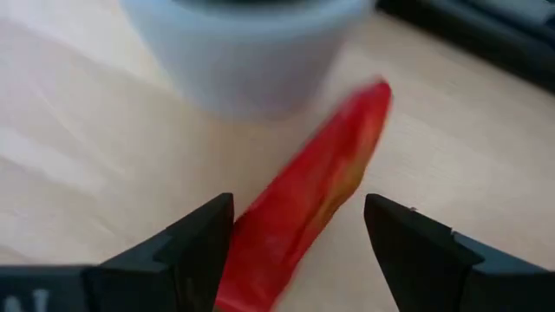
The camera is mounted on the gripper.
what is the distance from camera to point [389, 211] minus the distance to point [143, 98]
-0.065 m.
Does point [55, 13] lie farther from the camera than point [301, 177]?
Yep.
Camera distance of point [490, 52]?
0.166 m.
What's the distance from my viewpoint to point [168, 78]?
0.154 m.
